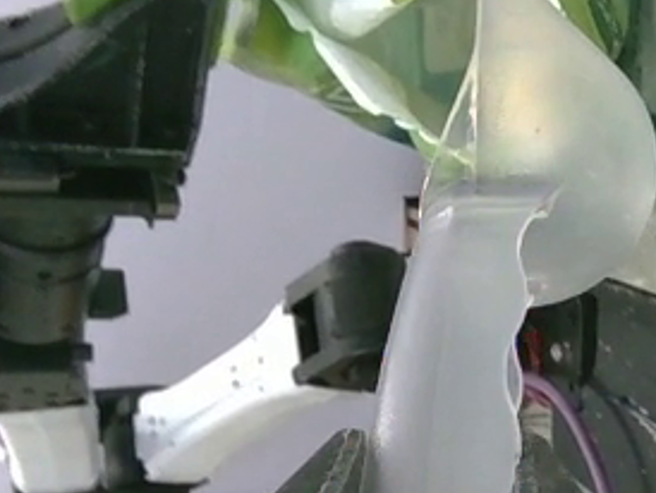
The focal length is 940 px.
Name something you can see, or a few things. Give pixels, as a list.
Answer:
- clear plastic scoop [494, 142]

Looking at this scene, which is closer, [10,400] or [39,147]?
[39,147]

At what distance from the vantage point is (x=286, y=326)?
0.587 metres

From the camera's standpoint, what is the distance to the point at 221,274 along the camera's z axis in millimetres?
872

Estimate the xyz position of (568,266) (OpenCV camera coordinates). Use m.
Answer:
(0.047, 0.004, 0.181)

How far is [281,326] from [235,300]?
0.291 meters

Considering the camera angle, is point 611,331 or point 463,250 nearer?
point 463,250

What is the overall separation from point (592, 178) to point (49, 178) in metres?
0.246

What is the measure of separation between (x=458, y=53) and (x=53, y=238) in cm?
20.6

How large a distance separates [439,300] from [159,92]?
0.242 metres

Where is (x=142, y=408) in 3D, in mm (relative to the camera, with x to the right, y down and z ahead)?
(-130, 116, 691)

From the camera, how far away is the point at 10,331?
455mm

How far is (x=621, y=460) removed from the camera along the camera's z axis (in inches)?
19.00

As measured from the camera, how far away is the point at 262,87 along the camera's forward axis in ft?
2.810

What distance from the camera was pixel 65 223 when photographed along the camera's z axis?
1.339ft

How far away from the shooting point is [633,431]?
469 mm

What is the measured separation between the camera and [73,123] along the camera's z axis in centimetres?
36.9

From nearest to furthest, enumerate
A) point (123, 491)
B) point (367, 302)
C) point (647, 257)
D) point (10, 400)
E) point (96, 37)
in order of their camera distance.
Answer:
point (96, 37)
point (647, 257)
point (10, 400)
point (367, 302)
point (123, 491)
